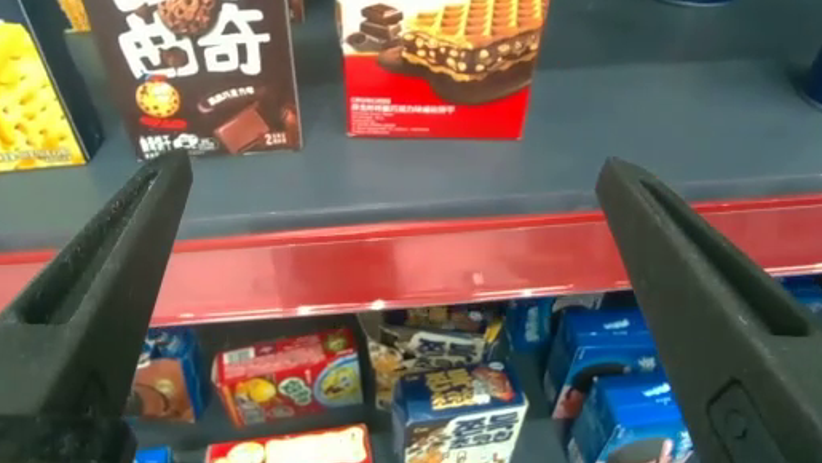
If the camera turned away from the cookie box at pixel (286, 377) by mistake, from which edge of the view would the cookie box at pixel (286, 377) leave, left or right?
Left
To move the cookie box at pixel (286, 377) farther from the middle of the picture, which way would it have to go, right or left?
Left
